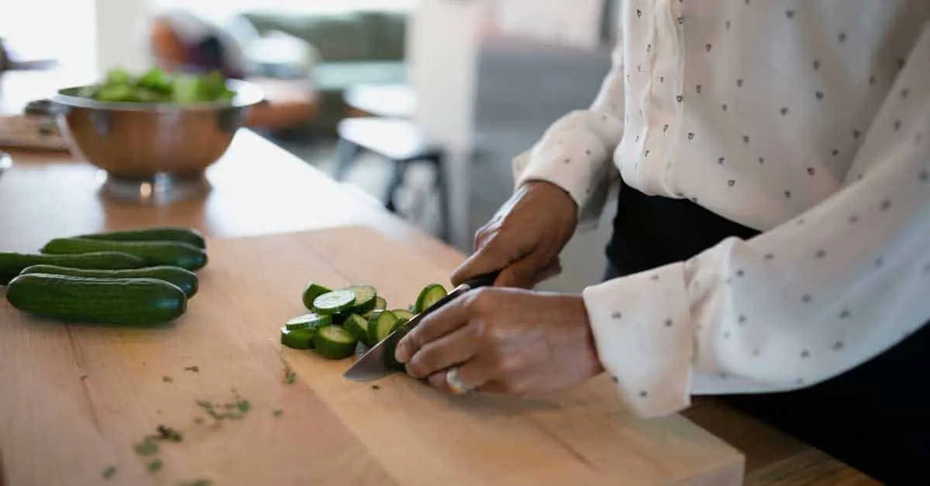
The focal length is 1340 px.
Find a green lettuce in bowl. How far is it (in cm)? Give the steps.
Location: (159, 88)
Opposite edges: (80, 88), (233, 92)
Size in pixels = sqrt((233 - 80)^2 + (92 - 88)^2) = 153 px
Physical size ≈ 19.1 cm
Distance = focal length * physical size / size in pixels = 1340 * 19.1 / 153 = 167.3 cm
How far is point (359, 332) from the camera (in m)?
1.199
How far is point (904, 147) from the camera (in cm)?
99.6
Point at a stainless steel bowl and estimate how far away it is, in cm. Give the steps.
Location: (153, 142)
Opposite edges: (69, 143), (231, 139)
Size in pixels = sqrt((231 - 69)^2 + (143 - 139)^2) = 162 px
Physical size ≈ 19.3 cm
Distance = focal length * physical size / size in pixels = 1340 * 19.3 / 162 = 159.6 cm
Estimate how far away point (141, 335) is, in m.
1.208
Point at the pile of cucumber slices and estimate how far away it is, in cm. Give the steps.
Location: (349, 319)
Opposite edges: (280, 333), (445, 295)
Size in pixels = sqrt((445 - 280)^2 + (333 - 295)^2) = 169 px
Physical size ≈ 15.1 cm
Distance = focal length * physical size / size in pixels = 1340 * 15.1 / 169 = 119.7 cm
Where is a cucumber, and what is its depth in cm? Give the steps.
Location: (98, 299)
Opposite edges: (6, 294), (185, 305)
Size in pixels = sqrt((185 - 6)^2 + (305 - 294)^2) = 179 px
Physical size ≈ 16.0 cm
Distance = focal length * physical size / size in pixels = 1340 * 16.0 / 179 = 119.8 cm
